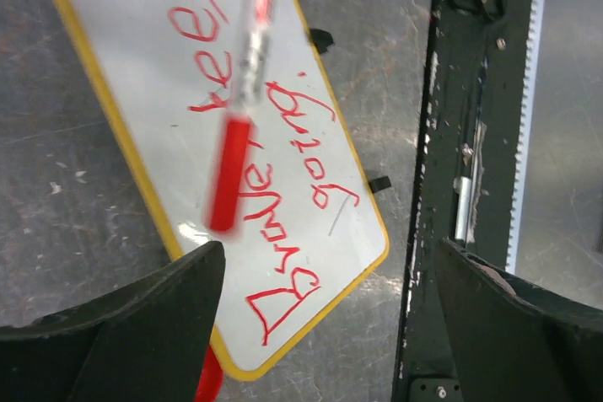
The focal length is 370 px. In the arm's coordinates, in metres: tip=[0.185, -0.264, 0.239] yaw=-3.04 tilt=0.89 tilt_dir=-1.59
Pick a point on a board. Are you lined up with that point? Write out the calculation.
Board: pixel (308, 246)
Spot straight below the gripper: (305, 226)
Offset right in the picture ~ 0.002 m
Offset up in the picture ~ -0.015 m
Picture right, in the arm's axes = (cos(yaw), sin(yaw)) = (cos(-3.04), sin(-3.04)) = (-0.995, -0.101)
Picture up, in the arm's axes = (-sin(yaw), cos(yaw)) = (0.101, -0.995)
Move = offset right * picture right + offset up * picture up = 0.002 * (-0.995, -0.101) + (-0.015) * (0.101, -0.995) = (-0.004, 0.015) m
Goal = tip + move = (0.185, -0.264) + (-0.004, 0.015) = (0.181, -0.249) m
Distance to move = sqrt((-0.004)**2 + 0.015**2) = 0.016 m
Lined up (within 0.02 m)? 0.016 < 0.02, so yes
